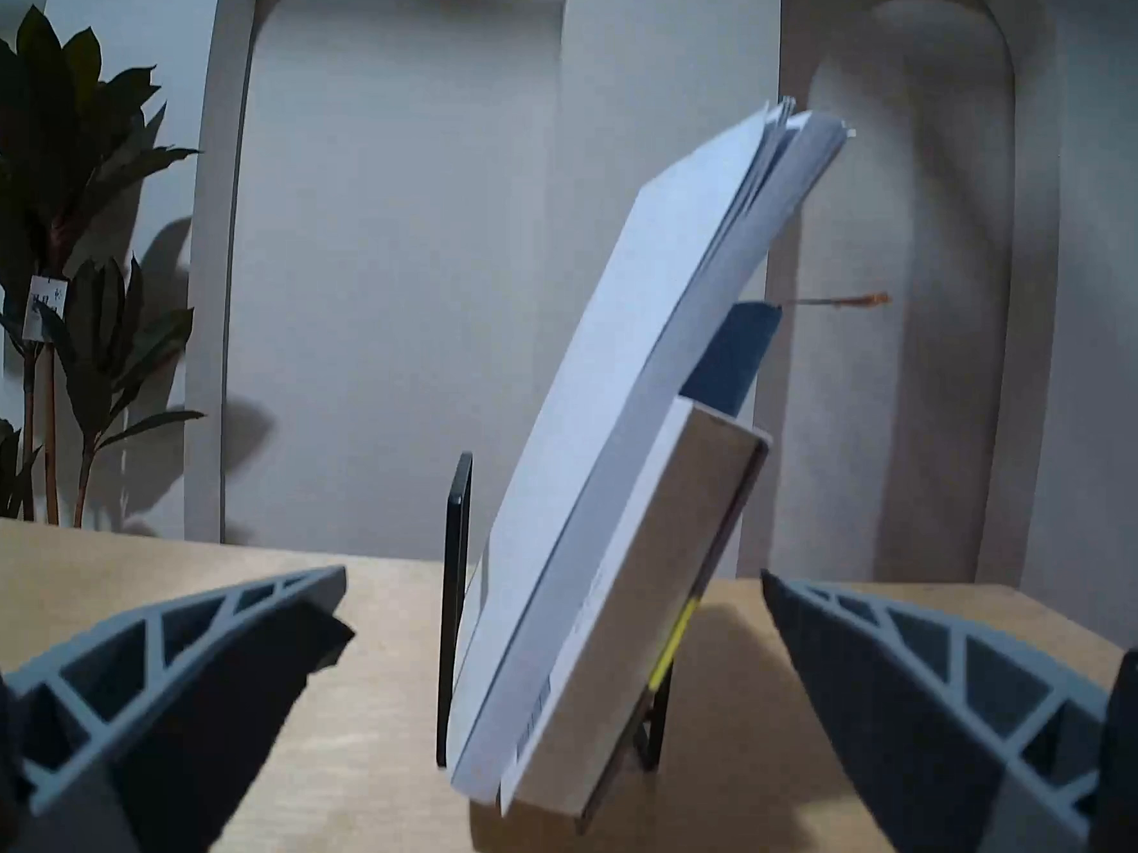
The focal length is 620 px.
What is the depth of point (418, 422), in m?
1.560
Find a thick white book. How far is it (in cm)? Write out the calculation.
Location: (703, 464)
Opposite edges: (586, 600), (668, 638)
Size in pixels = sqrt((668 - 586)^2 + (638 - 600)^2) = 90 px
True size: about 3.1 cm
Distance = focal length * true size / size in pixels = 620 * 3.1 / 90 = 21.4 cm
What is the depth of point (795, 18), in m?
1.519
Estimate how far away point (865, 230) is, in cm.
157.5
